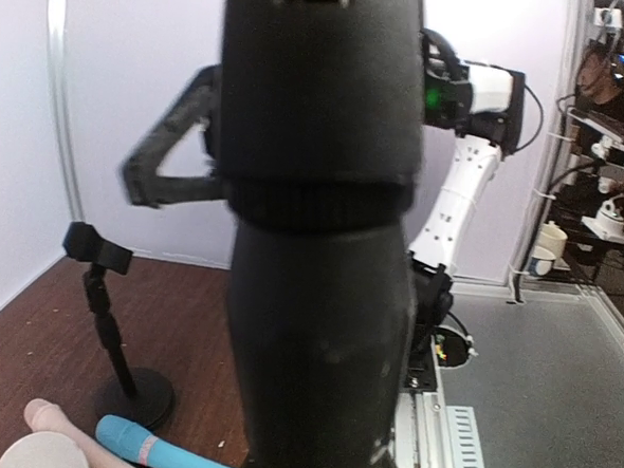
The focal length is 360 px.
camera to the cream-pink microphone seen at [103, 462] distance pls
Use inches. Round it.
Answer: 11 inches.
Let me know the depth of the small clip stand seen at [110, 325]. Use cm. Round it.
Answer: Close to 33 centimeters.
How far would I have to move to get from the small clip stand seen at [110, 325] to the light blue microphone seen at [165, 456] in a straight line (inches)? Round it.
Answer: Looks like 6 inches.
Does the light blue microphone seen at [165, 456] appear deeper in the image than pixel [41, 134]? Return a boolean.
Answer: False
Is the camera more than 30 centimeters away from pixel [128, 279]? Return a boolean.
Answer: True
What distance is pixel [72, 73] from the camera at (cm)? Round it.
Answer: Approximately 62 centimeters.
